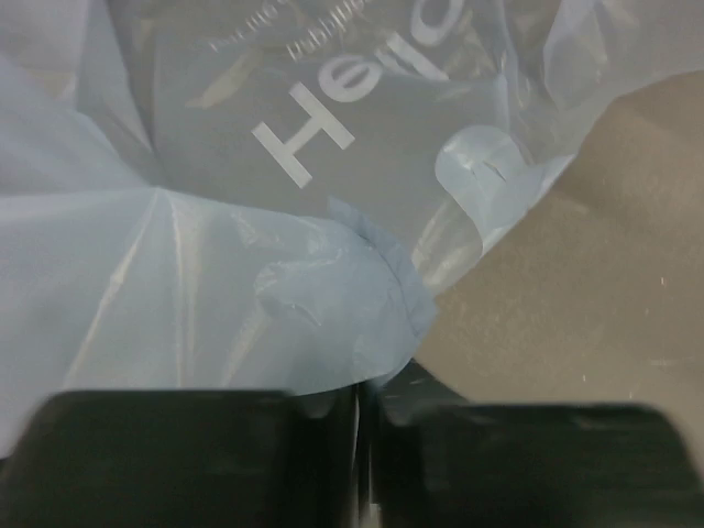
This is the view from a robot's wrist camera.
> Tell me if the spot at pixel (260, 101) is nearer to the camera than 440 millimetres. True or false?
True
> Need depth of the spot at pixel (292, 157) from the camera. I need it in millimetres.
294 millimetres
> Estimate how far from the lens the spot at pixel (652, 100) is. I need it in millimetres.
268 millimetres
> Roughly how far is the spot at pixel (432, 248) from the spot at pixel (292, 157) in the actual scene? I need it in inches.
4.5 inches
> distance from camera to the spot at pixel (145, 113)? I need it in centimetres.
30.1 centimetres
